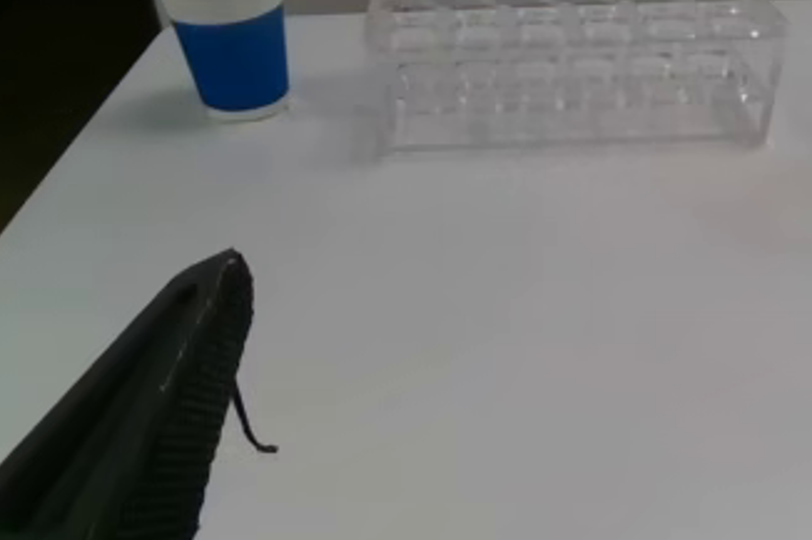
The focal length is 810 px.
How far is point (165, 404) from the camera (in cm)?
8.8
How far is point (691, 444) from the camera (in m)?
0.312
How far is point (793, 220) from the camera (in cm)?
42.3
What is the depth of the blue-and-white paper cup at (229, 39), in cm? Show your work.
Real size: about 6.8 cm
Edges: (184, 59), (283, 18)
Size in pixels = sqrt((283 - 184)^2 + (59 - 18)^2) = 107 px
Distance = focal length * real size / size in pixels = 810 * 6.8 / 107 = 51.5 cm
